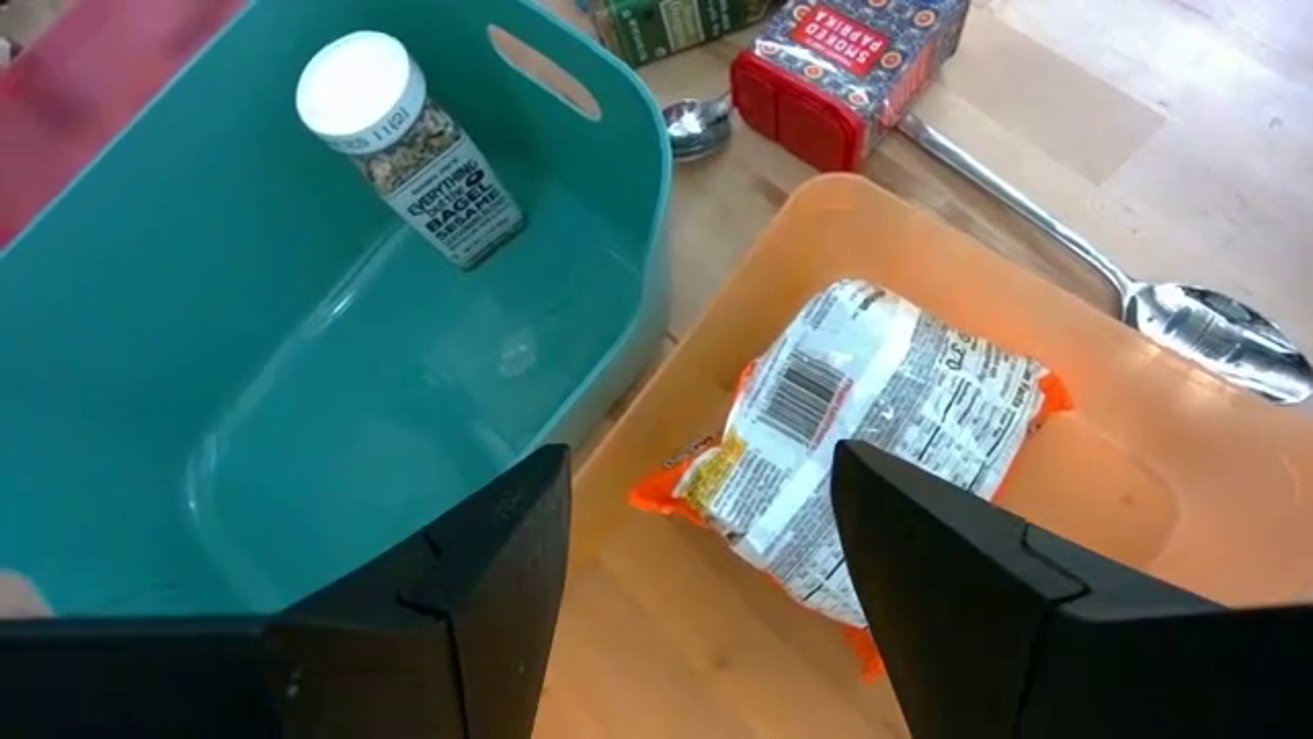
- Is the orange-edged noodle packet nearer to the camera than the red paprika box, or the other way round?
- the orange-edged noodle packet
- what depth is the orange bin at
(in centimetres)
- 25.3 centimetres
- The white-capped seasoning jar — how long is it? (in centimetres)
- 10.8 centimetres
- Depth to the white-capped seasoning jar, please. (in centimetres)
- 24.8 centimetres
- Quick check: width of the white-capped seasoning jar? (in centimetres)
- 3.9 centimetres
